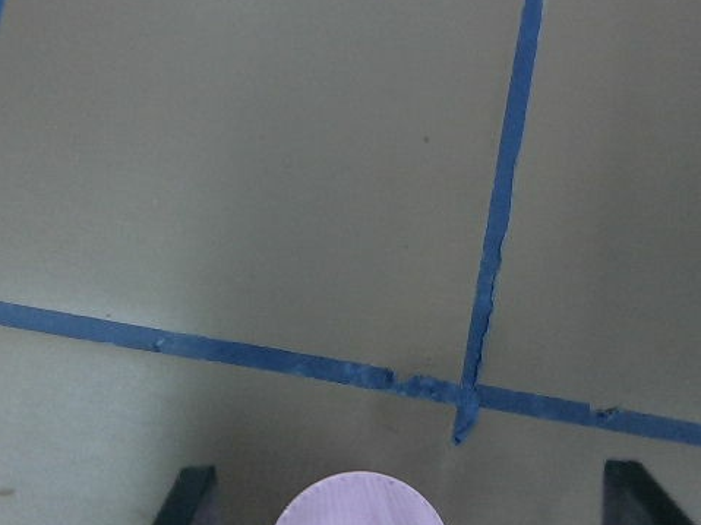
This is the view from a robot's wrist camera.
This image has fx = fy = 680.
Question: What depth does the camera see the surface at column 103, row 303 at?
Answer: roughly 30.0 cm

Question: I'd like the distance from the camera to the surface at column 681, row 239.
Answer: roughly 31.4 cm

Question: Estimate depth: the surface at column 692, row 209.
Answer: roughly 31.5 cm

